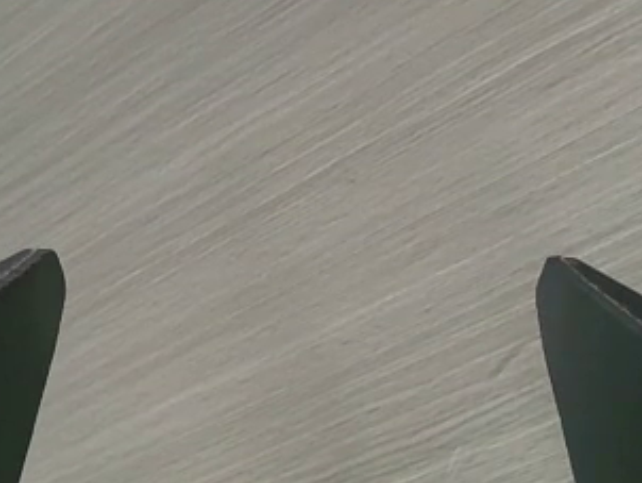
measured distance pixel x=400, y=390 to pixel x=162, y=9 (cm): 30.0
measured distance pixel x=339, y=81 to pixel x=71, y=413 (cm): 25.5
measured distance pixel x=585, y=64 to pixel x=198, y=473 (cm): 29.4
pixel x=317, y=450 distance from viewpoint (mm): 431
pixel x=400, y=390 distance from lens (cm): 41.7
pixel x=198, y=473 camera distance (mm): 459
